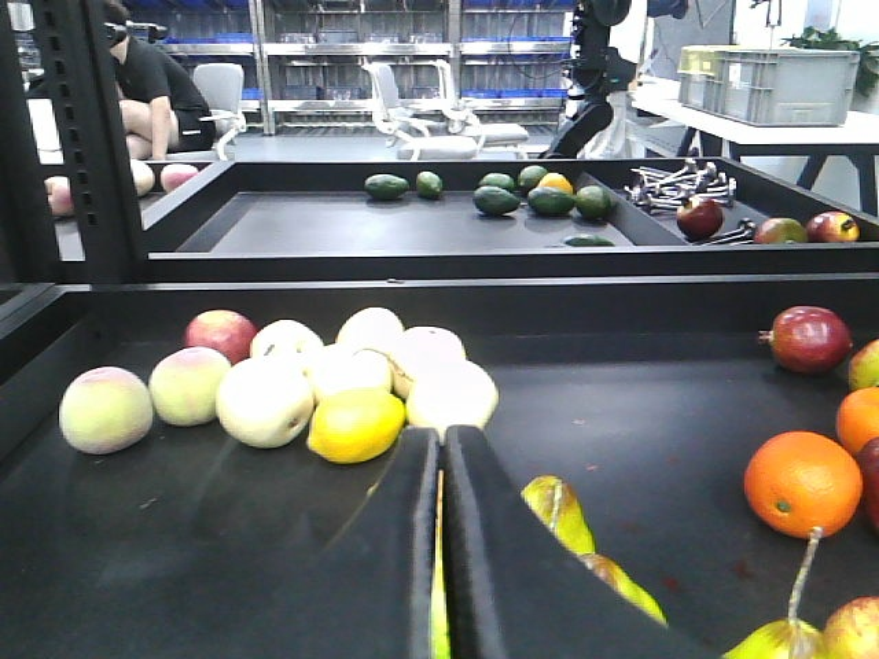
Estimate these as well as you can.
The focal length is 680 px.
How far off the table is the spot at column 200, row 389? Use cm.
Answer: 4.1
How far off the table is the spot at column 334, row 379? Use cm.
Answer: 5.4
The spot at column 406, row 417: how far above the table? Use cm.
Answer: 2.7
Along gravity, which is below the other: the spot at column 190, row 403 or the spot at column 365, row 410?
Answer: spot at column 190, row 403
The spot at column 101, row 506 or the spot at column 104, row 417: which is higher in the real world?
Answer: spot at column 104, row 417
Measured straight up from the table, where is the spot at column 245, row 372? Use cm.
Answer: 7.2
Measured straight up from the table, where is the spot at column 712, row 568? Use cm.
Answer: 0.0
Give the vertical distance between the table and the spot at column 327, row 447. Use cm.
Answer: 2.6
